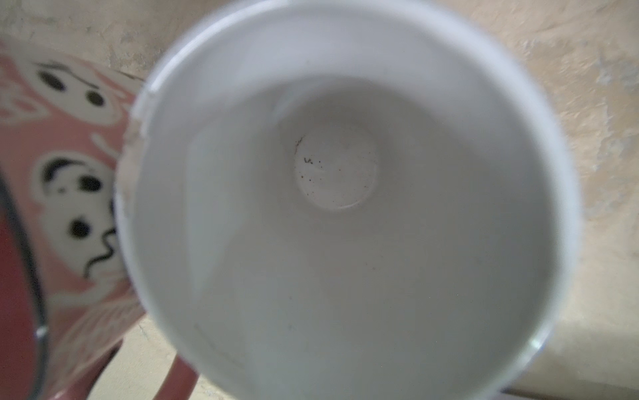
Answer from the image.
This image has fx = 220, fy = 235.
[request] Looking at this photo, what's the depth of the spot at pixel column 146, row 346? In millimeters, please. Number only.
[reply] 203
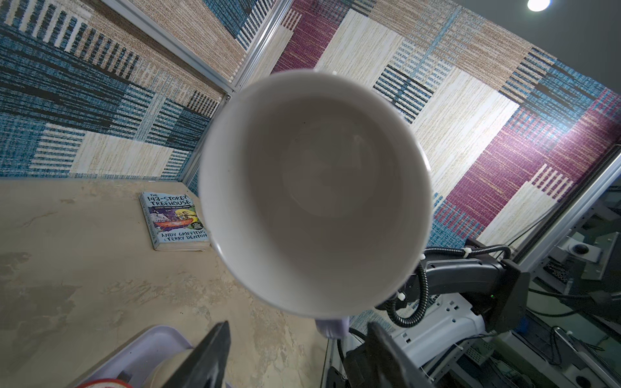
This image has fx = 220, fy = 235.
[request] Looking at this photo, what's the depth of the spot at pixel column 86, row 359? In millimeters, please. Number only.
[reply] 283
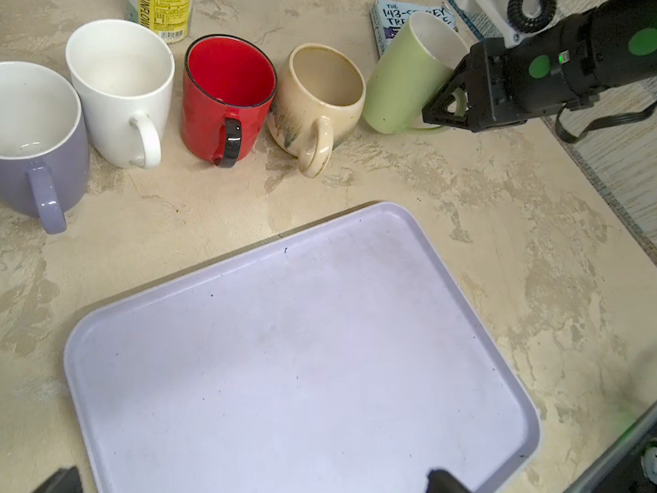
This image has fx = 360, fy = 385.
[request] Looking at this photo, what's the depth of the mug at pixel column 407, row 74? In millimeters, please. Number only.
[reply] 401
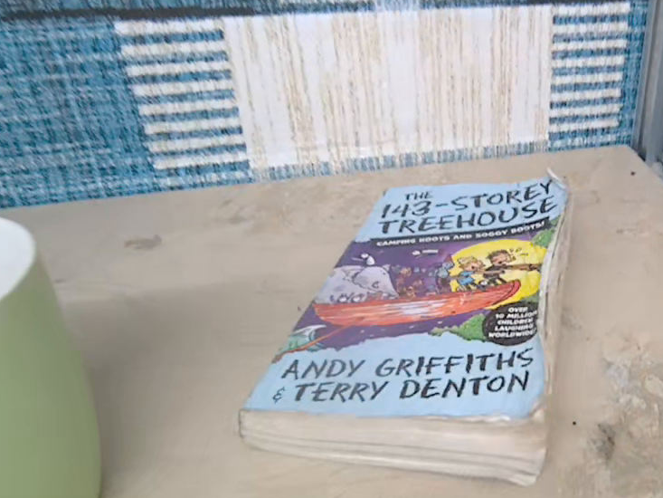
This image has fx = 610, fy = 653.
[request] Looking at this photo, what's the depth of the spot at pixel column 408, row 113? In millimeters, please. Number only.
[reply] 520
